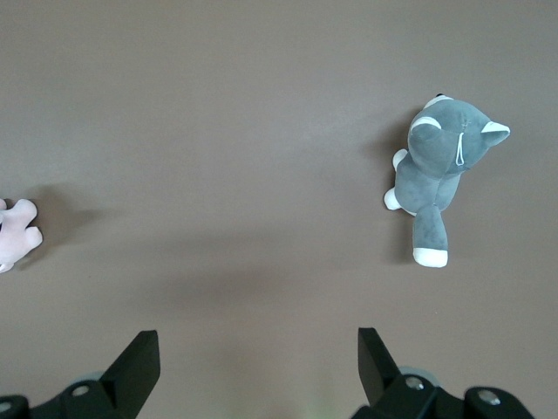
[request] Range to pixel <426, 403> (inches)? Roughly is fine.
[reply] 4 inches.
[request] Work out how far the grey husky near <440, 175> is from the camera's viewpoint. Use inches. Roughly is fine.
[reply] 20 inches.
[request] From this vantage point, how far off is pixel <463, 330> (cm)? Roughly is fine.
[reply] 66 centimetres.
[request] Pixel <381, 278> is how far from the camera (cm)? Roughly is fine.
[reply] 65 centimetres.
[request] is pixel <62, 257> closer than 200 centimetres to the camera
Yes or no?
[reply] Yes.
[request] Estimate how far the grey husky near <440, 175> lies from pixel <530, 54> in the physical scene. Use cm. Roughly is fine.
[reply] 31 centimetres.
